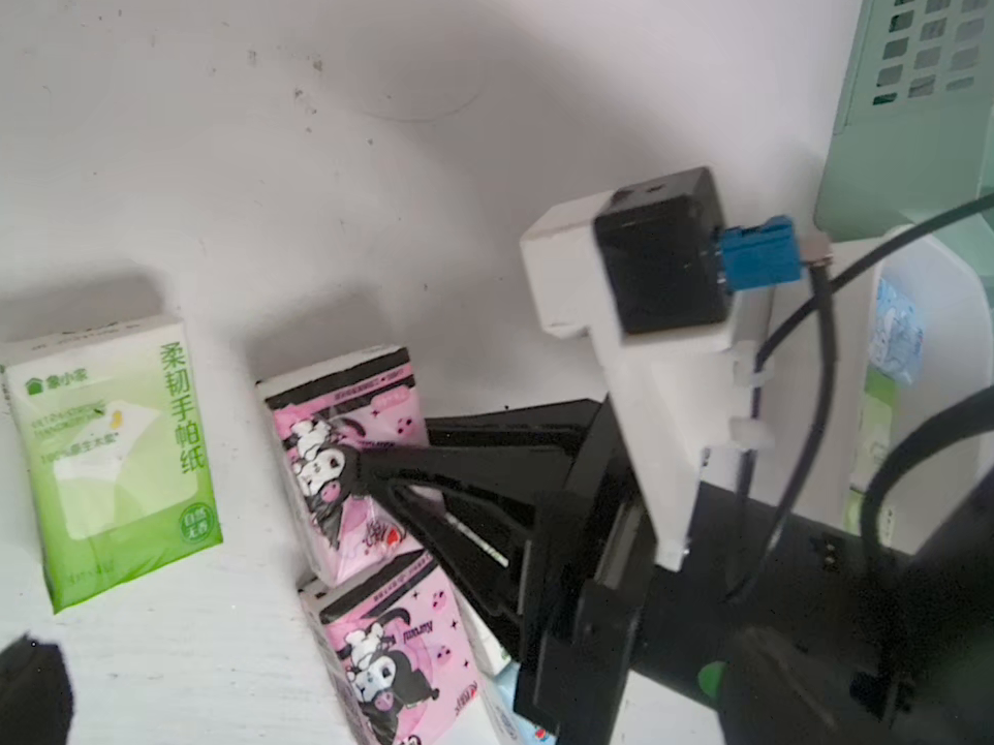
How long is the light green pack at column 97, row 389 physically? A rough figure will do.

about 7cm

Give me the range from the camera to the light green pack at column 97, row 389. A rough figure will do.

about 21cm

